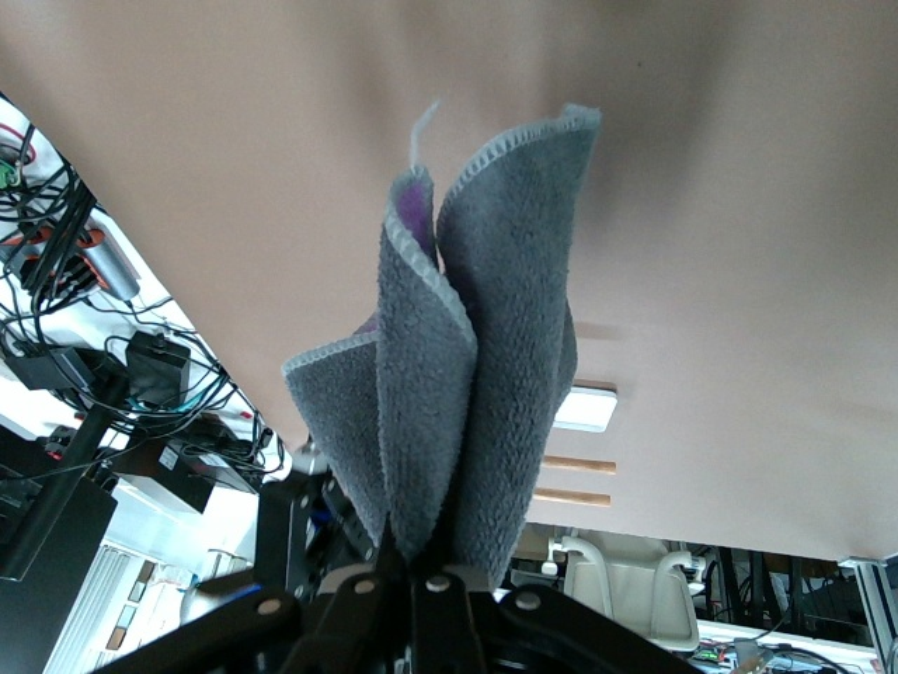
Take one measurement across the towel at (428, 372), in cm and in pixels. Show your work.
True size ≈ 12.1 cm
Edge pixels: (373, 537), (509, 131)
Apparent size = sqrt((509 - 373)^2 + (537 - 131)^2) = 428 px
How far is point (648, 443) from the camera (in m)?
0.742
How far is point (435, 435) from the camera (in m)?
0.139
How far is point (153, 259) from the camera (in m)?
0.614
